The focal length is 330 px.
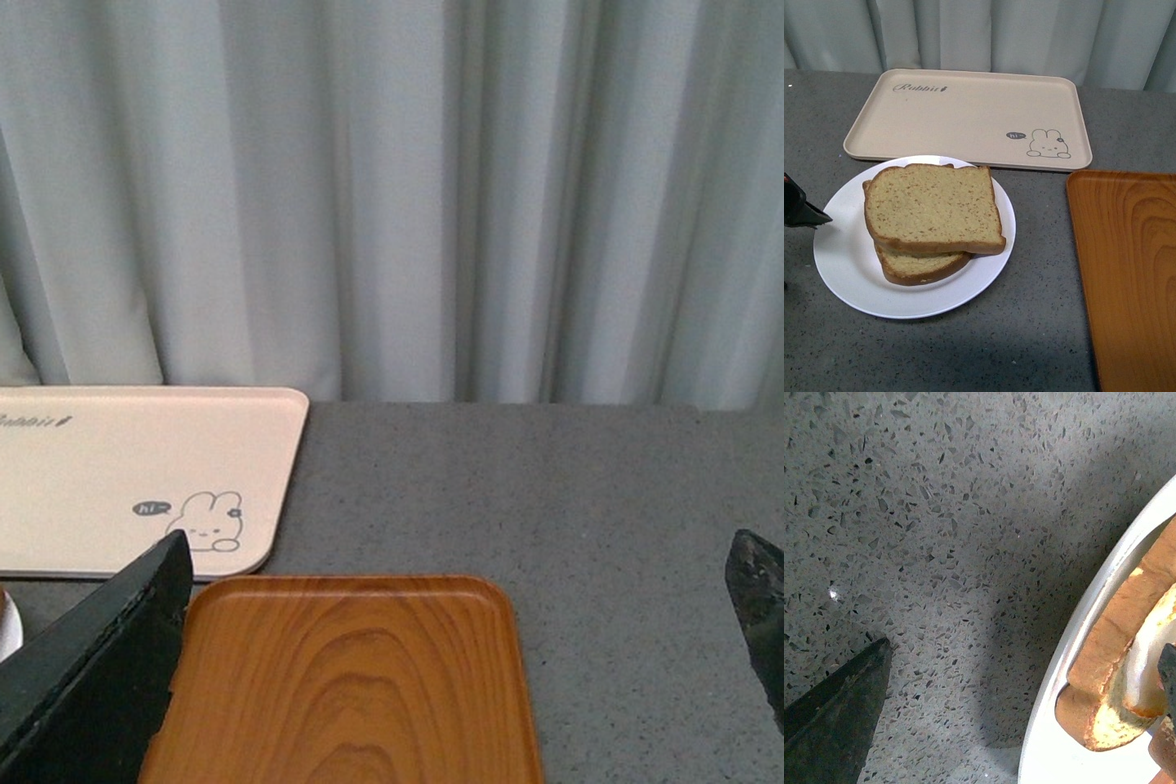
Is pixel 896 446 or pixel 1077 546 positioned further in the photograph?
pixel 1077 546

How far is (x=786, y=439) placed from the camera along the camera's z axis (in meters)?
0.069

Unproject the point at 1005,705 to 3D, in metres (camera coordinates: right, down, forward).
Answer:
(0.011, 0.052, 0.143)

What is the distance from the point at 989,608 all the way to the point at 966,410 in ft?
0.206

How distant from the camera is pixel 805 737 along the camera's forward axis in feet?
0.209

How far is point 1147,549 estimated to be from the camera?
14.2 cm

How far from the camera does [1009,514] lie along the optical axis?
0.108 meters

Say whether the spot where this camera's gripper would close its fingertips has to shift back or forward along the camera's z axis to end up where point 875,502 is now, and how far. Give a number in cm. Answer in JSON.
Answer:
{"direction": "back", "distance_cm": 1.8}

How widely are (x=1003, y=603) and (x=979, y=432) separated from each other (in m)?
0.057

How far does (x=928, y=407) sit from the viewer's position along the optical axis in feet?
0.271

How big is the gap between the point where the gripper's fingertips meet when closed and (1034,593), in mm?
32

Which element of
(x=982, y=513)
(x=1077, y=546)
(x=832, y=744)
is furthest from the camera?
(x=1077, y=546)

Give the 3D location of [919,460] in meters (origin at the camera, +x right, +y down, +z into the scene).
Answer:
(-0.016, -0.033, 0.085)

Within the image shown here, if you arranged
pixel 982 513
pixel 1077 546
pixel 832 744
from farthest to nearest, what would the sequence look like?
1. pixel 1077 546
2. pixel 982 513
3. pixel 832 744

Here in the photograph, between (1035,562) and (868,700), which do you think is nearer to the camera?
(868,700)

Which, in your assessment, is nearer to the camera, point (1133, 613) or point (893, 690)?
point (893, 690)

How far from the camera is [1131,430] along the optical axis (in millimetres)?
128

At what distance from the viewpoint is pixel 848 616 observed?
89 mm

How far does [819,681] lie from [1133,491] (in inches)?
5.49

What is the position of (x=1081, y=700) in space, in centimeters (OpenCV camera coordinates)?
(4.8, 5.3, 15.2)

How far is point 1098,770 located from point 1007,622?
0.133 m

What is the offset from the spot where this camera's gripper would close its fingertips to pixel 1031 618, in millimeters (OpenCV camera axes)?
(7, -8, 30)

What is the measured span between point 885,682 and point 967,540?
51 mm

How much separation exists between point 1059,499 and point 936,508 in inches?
1.93

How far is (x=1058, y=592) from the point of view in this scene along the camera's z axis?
13.3cm

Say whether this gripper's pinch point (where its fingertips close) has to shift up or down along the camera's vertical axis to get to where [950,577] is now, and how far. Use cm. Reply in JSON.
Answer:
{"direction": "up", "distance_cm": 2.3}

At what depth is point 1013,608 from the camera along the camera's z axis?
0.405 feet
